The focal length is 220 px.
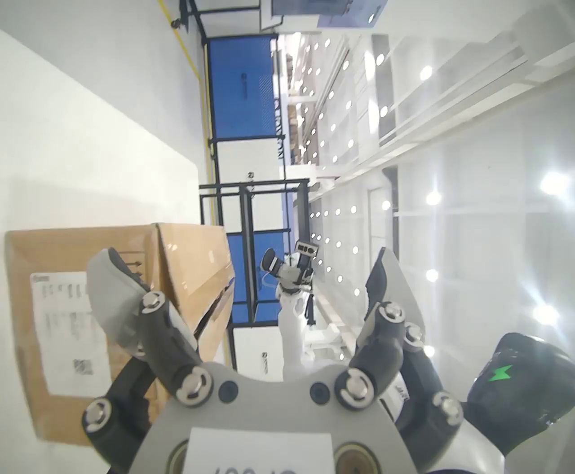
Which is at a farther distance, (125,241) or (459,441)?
(459,441)

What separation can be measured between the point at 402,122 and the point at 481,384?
5.615m

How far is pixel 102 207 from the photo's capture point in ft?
1.098

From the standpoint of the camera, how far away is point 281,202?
312.7 centimetres

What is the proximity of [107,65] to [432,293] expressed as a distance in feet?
19.292

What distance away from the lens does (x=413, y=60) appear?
4093mm

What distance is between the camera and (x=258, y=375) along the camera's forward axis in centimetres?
349.4

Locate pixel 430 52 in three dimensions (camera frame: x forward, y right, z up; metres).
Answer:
(3.772, 2.971, 3.596)

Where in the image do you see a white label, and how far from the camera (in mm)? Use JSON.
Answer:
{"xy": [67, 332], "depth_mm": 196}

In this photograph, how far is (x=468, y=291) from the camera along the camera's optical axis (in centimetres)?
387.4

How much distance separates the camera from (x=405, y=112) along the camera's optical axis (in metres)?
4.572

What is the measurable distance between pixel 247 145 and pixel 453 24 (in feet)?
10.868

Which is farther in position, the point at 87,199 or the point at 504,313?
the point at 504,313

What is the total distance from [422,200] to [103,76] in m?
5.485

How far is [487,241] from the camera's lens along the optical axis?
3.590 m

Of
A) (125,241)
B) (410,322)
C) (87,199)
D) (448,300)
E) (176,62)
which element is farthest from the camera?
(448,300)

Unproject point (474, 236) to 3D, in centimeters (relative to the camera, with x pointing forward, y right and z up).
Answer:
(376.4, 366.6, 7.4)

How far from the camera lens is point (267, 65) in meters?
2.926
